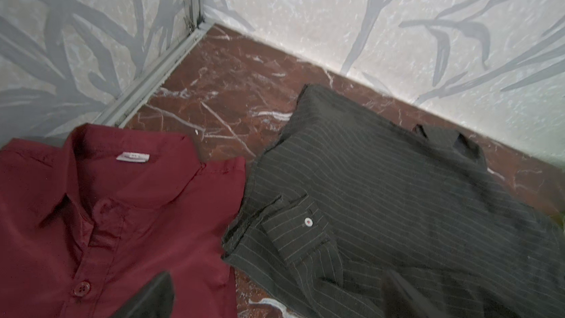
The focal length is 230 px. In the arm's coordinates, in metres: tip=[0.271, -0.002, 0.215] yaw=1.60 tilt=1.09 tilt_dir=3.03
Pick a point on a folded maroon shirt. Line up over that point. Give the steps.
Folded maroon shirt: at (59, 227)
Spot straight below the gripper: (230, 310)
Error right in the image ≈ -0.181 m
Error up in the image ≈ 0.065 m
Image right, in the arm's axes = (cos(yaw), sin(yaw)) = (cos(1.60), sin(1.60)) = (-0.029, 1.000)
Image up, in the arm's axes = (-sin(yaw), cos(yaw)) = (-1.000, -0.029)
Move = error right * image right + error up * image up = -0.181 * (-0.029, 1.000) + 0.065 * (-1.000, -0.029) = (-0.060, -0.183) m
Goal = tip + move = (0.271, -0.002) + (-0.060, -0.183) = (0.211, -0.185) m
Length of the move = sqrt((-0.060)^2 + (-0.183)^2) = 0.193 m
Lined up already (within 0.02 m)? 0.193 >= 0.02, so no
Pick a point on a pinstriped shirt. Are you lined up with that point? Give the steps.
Pinstriped shirt: at (410, 206)
Spot straight below the gripper: (230, 310)
Error right in the image ≈ 0.292 m
Error up in the image ≈ 0.142 m
Image right, in the arm's axes = (cos(yaw), sin(yaw)) = (cos(1.60), sin(1.60)) = (-0.029, 1.000)
Image up, in the arm's axes = (-sin(yaw), cos(yaw)) = (-1.000, -0.029)
Move = error right * image right + error up * image up = 0.292 * (-0.029, 1.000) + 0.142 * (-1.000, -0.029) = (-0.150, 0.288) m
Goal = tip + move = (0.271, -0.002) + (-0.150, 0.288) = (0.121, 0.286) m
Length of the move = sqrt((-0.150)^2 + 0.288^2) = 0.325 m
Lined up (within 0.02 m)? 0.325 >= 0.02, so no
